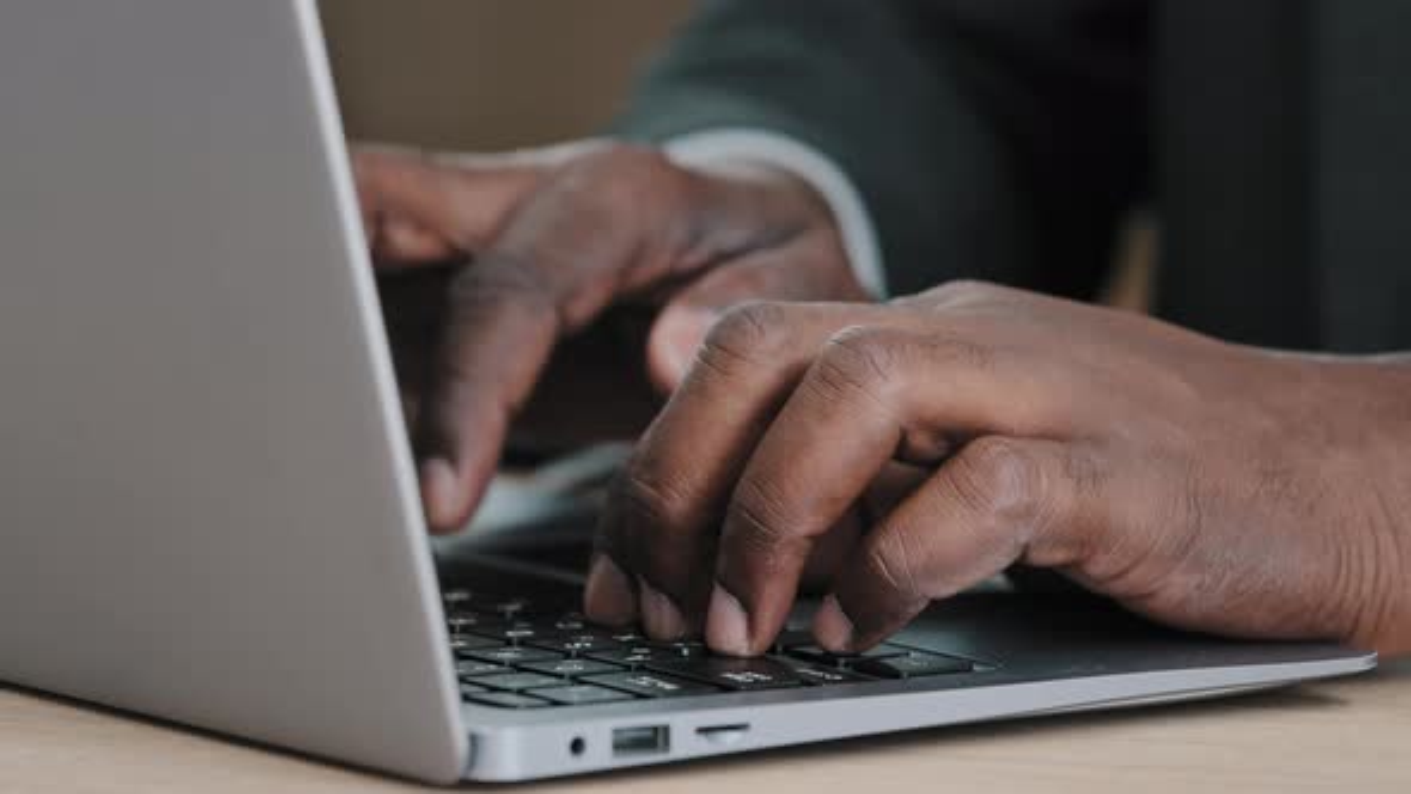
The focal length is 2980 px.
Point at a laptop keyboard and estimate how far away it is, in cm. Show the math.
Position in the image: (639, 663)
Opposite edges: (453, 649), (974, 668)
Apparent span = sqrt((974 - 453)**2 + (668 - 649)**2) = 521 px
Actual span ~ 9.9 cm
Distance from the camera = focal length * actual span / apparent span = 2980 * 9.9 / 521 = 56.6 cm
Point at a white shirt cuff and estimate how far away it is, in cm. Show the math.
Position in the image: (804, 170)
Opposite edges: (701, 130), (886, 273)
Apparent span = sqrt((886 - 701)**2 + (273 - 130)**2) = 234 px
Actual span ~ 7.3 cm
Distance from the camera = focal length * actual span / apparent span = 2980 * 7.3 / 234 = 93.0 cm
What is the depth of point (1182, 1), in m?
1.01
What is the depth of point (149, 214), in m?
0.50
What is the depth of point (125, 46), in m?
0.50
